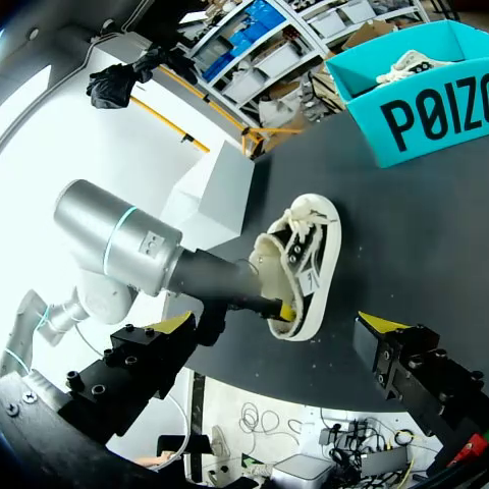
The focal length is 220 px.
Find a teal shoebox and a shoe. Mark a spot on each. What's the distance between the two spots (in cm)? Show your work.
Teal shoebox: at (416, 117), depth ≈ 24.1 cm
Shoe: at (293, 257), depth ≈ 31.5 cm
Gap in the image plane ≈ 28.9 cm
Depth gap = 31.5 − 24.1 = 7.4 cm
Straight-line distance = √(gap in the image plane² + depth gap²) = √(28.9² + 7.4²) = 29.8 cm
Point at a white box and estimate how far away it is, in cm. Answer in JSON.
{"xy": [285, 56], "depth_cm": 146.0}
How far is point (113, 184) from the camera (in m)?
1.315
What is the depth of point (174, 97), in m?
1.655
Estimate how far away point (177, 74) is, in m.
1.368
